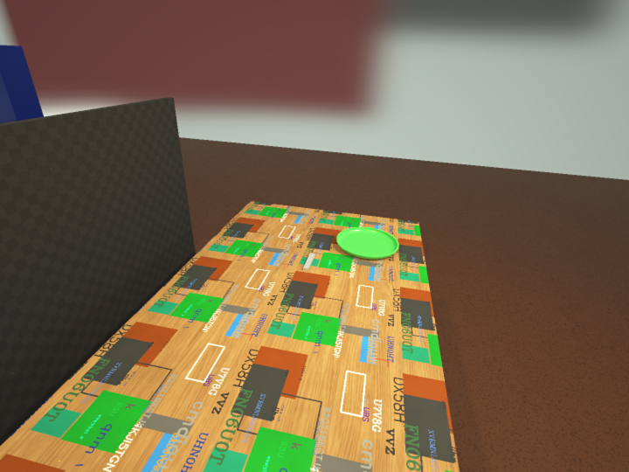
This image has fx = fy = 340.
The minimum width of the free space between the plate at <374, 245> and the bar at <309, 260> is 7.0 centimeters.
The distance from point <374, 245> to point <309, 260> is 19.4 centimeters.
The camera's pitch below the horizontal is 28°.
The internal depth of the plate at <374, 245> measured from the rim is 1.2 centimeters.
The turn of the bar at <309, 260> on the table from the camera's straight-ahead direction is 12°.
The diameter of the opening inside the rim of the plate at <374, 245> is 15.4 centimeters.
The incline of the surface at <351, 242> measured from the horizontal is 0°.
